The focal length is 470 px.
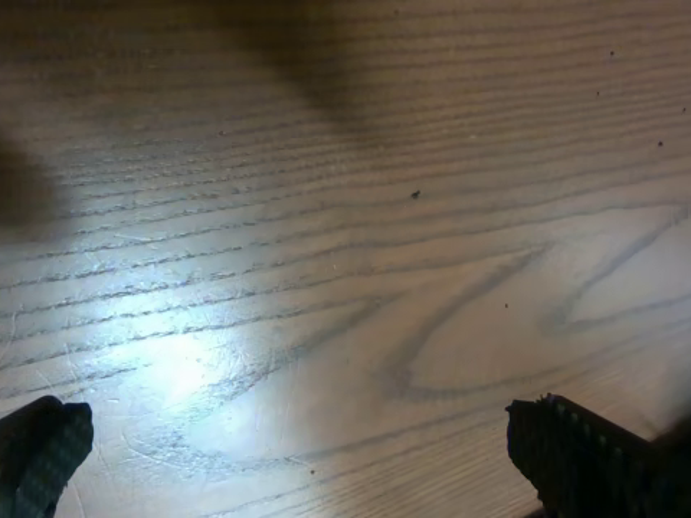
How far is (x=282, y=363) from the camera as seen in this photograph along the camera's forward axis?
17.4cm

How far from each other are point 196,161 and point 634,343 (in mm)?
278

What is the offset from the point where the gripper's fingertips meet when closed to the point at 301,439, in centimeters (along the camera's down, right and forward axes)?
(4.2, -0.9, 9.9)

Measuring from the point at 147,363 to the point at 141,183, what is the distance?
0.06m

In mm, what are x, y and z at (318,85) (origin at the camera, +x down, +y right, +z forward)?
(-52, -8, 141)

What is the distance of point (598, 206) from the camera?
22.6 centimetres

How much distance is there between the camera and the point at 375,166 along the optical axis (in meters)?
0.16

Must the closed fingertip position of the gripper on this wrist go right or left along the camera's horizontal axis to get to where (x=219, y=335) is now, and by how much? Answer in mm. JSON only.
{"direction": "left", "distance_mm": 34}

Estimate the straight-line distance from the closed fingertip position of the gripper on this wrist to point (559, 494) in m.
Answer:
0.05

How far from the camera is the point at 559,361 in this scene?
0.26 metres

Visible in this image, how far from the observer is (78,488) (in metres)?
0.15

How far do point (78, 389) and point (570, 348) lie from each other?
9.41 inches

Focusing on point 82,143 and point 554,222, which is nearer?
point 82,143

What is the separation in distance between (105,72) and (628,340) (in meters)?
0.30

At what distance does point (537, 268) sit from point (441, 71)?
4.25 inches

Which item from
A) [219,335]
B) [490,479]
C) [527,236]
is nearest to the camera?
[219,335]

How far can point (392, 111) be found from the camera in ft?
0.51

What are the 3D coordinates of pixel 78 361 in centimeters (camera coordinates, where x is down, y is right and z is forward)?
(3.2, -8.2, 13.7)

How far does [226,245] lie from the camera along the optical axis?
0.479ft

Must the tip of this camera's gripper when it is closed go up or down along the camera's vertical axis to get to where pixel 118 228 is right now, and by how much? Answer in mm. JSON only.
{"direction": "up", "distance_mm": 43}

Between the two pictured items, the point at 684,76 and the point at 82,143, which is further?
the point at 684,76

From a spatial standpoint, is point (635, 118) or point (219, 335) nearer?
point (219, 335)

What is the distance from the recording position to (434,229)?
0.18 meters

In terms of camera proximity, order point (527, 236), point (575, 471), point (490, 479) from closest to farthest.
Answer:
point (575, 471) < point (527, 236) < point (490, 479)

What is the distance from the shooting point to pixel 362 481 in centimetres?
22.3

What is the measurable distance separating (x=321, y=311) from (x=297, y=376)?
0.093 feet

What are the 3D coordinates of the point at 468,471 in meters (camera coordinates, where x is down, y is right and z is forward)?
(0.117, 0.067, 0.262)
